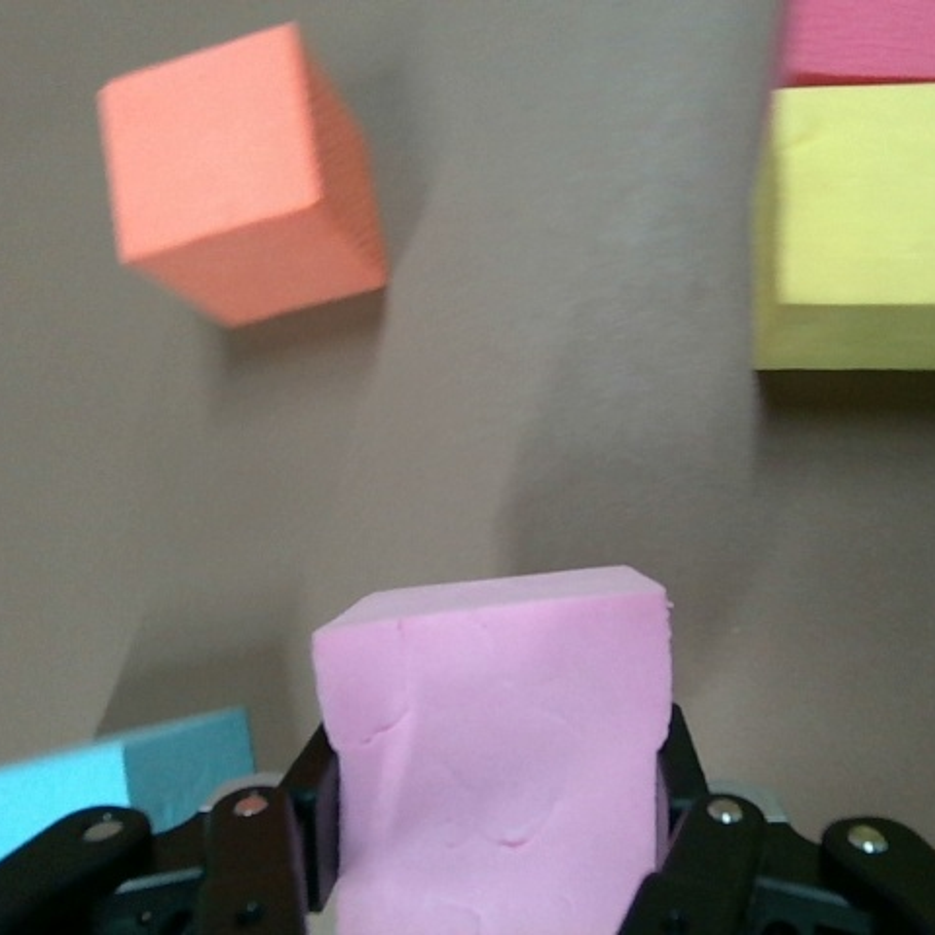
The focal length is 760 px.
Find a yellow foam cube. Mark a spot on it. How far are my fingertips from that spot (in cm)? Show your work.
Where the fingertips would meet: pixel (508, 761), depth ≈ 16.4 cm
Yellow foam cube: pixel (902, 252), depth ≈ 18.8 cm
Forward = object depth - fingertip depth = 18.8 - 16.4 = 2.4 cm
Right of the fingertips ≈ 9.7 cm
Down from the fingertips ≈ -11.8 cm
Straight-line distance = √(forward² + right² + down²) = √(2.4² + 9.7² + (-11.8)²) = 15.5 cm
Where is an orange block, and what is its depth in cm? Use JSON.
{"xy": [240, 180], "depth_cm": 21.5}
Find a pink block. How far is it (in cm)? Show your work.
Position in the image: (499, 710)
Opposite edges: (342, 771), (657, 747)
Size in pixels = √((657 - 342)² + (771 - 747)²) = 316 px
Real size ≈ 5.5 cm
Depth = focal length × real size / size in pixels = 760 × 5.5 / 316 = 13.2 cm
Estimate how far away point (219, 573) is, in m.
0.264
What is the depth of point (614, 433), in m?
0.252
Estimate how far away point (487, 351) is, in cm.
26.2
